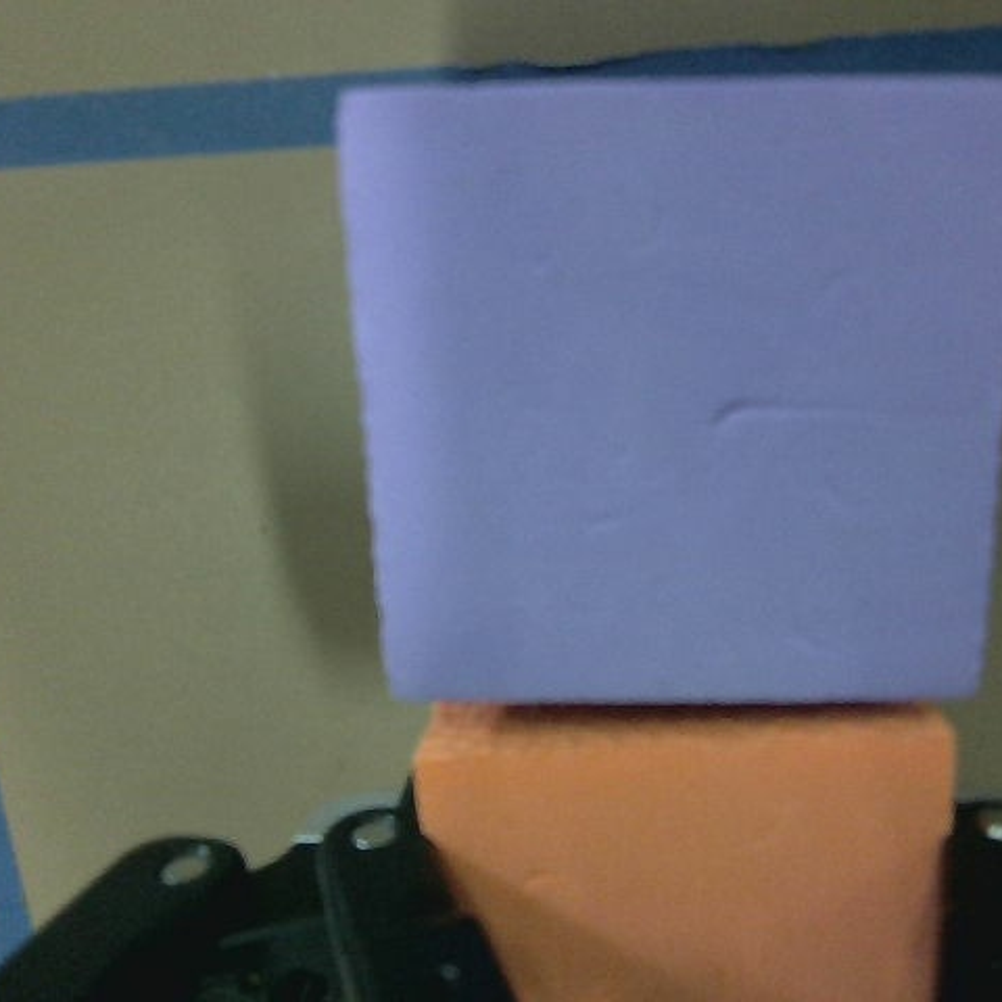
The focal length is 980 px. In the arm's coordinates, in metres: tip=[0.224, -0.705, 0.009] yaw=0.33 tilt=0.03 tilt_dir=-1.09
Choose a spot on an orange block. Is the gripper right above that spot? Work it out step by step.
Orange block: at (685, 838)
Spot straight below the gripper: (661, 734)
Offset right in the image: about 0.000 m
Offset up in the image: about 0.016 m (as if seen from straight overhead; perspective puts the point's pixel below the landing spot)
Image right, in the arm's axes = (cos(yaw), sin(yaw)) = (cos(0.33), sin(0.33)) = (0.946, 0.324)
Image up, in the arm's axes = (-sin(yaw), cos(yaw)) = (-0.324, 0.946)
Move = offset right * image right + offset up * image up = 0.000 * (0.946, 0.324) + 0.016 * (-0.324, 0.946) = (-0.005, 0.015) m
Target = tip + move = (0.224, -0.705) + (-0.005, 0.015) = (0.219, -0.690) m
Distance to move = sqrt((-0.005)^2 + 0.015^2) = 0.016 m
Lined up (within 0.02 m)? 0.016 < 0.02, so yes
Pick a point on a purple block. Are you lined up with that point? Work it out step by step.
Purple block: at (681, 387)
Spot straight below the gripper: (661, 734)
Offset right in the image: about -0.001 m
Offset up in the image: about 0.063 m
Image right, in the arm's axes = (cos(yaw), sin(yaw)) = (cos(0.33), sin(0.33)) = (0.946, 0.324)
Image up, in the arm's axes = (-sin(yaw), cos(yaw)) = (-0.324, 0.946)
Move = offset right * image right + offset up * image up = -0.001 * (0.946, 0.324) + 0.063 * (-0.324, 0.946) = (-0.021, 0.059) m
Target = tip + move = (0.224, -0.705) + (-0.021, 0.059) = (0.203, -0.646) m
Distance to move = sqrt((-0.021)^2 + 0.059^2) = 0.063 m
Lined up (within 0.02 m)? 0.063 >= 0.02, so no
